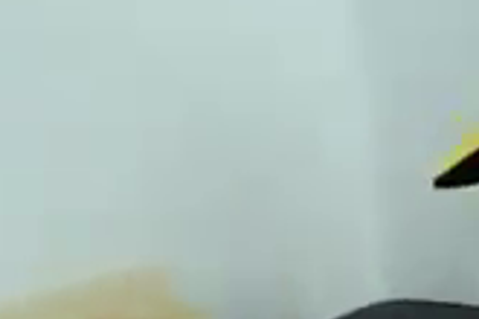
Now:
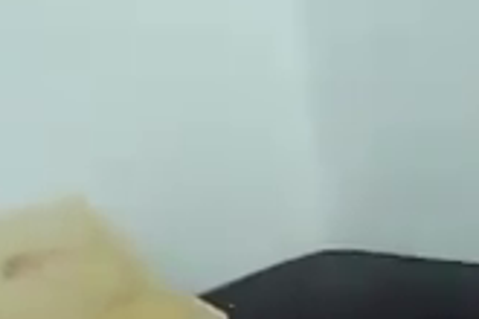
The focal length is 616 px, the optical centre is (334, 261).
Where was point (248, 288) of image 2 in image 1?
out of view
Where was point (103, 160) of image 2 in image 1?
[168, 229]
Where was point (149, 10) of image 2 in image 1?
[207, 78]
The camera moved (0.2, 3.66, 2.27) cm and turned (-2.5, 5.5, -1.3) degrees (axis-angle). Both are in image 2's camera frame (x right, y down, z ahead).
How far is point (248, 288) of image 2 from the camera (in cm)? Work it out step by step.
Match in image 1: out of view, so can't triangulate
Depth: about 72.2 cm
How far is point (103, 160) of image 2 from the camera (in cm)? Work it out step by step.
Match in image 1: (168, 229)
Lens distortion: too large to triangulate
Depth: about 58.9 cm
